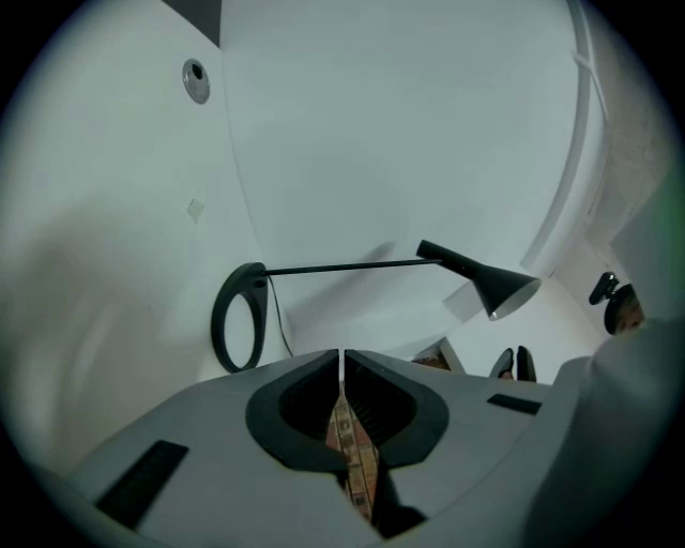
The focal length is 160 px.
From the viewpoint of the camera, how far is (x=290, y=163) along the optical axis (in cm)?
23.9

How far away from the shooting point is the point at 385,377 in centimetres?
6.6

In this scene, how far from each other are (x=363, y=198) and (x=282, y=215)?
16.7cm

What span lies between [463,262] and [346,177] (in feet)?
1.02

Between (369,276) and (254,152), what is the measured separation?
1.307ft

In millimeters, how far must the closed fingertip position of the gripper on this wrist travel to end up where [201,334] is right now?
148

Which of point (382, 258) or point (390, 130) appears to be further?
point (382, 258)

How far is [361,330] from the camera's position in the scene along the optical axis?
1.889ft

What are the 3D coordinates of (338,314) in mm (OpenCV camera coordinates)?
(-8, 143, 554)

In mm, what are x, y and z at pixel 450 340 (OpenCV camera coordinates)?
(465, 288, 582)

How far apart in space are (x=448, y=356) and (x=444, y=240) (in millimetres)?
496

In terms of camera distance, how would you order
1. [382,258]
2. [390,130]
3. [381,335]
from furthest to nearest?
[381,335] > [382,258] > [390,130]

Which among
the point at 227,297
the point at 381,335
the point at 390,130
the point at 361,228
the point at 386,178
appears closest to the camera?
the point at 227,297

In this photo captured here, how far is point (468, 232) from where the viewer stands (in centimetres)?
40.8

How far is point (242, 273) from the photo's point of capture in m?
0.21

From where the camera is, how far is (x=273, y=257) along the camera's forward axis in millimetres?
367

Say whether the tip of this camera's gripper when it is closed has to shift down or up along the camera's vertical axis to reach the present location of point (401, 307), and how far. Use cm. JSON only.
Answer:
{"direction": "down", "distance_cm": 8.2}

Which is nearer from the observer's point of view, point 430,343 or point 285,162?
point 285,162

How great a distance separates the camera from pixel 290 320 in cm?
53.8

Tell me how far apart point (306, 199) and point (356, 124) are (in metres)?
0.16

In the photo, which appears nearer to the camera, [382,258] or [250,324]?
[250,324]

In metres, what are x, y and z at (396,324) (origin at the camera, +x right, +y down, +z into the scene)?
(0.217, 0.202, 0.597)

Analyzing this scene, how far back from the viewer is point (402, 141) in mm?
235

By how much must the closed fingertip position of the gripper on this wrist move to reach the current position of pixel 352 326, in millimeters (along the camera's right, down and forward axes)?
(35, 147, 473)

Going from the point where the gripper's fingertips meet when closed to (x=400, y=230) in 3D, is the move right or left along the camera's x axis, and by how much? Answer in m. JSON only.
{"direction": "right", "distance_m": 0.138}

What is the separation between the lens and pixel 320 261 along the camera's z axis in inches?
15.77

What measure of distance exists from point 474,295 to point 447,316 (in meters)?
0.15
